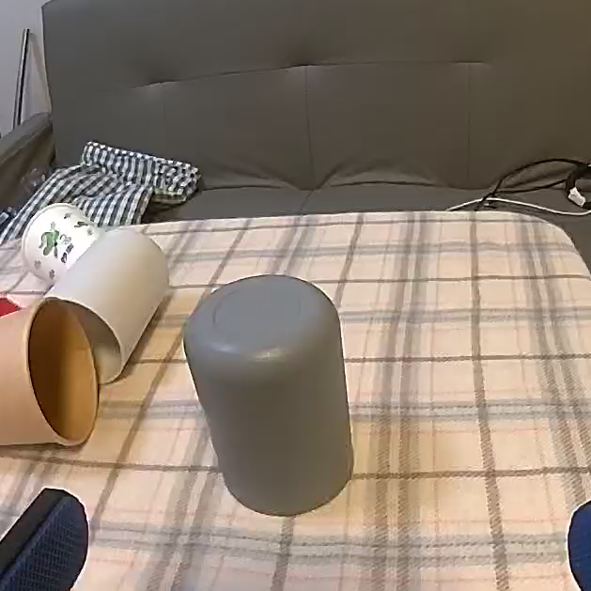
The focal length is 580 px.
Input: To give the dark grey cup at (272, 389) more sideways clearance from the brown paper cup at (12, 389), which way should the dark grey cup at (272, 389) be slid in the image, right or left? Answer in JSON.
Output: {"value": "right"}
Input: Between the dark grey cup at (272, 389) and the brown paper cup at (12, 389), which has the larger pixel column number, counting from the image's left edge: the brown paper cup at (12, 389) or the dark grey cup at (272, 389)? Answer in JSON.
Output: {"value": "the dark grey cup"}
